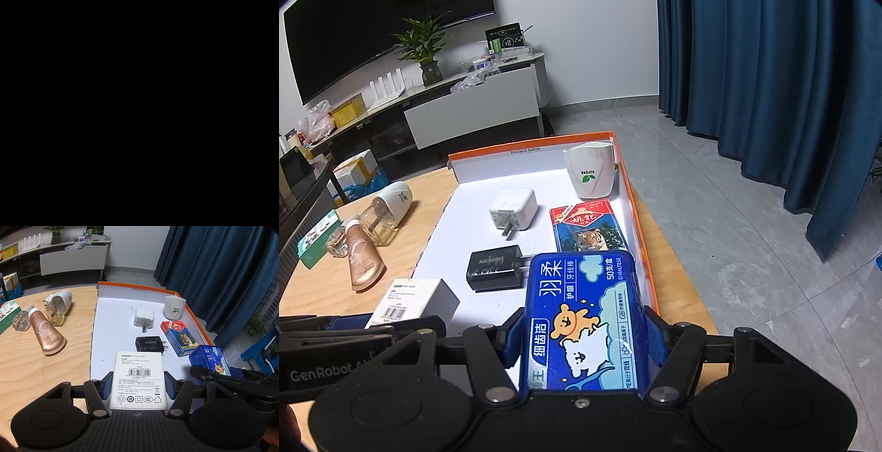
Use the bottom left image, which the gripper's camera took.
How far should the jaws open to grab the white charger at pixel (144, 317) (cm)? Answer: 3.9 centimeters
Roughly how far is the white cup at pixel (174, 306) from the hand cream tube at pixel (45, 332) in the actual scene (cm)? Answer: 28.3 centimeters
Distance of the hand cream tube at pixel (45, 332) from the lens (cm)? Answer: 19.2 centimeters
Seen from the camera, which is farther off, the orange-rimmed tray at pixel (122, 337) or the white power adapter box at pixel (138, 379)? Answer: The orange-rimmed tray
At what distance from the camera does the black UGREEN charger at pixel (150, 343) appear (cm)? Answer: 22.5 centimeters
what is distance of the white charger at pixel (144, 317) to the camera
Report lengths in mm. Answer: 260 millimeters
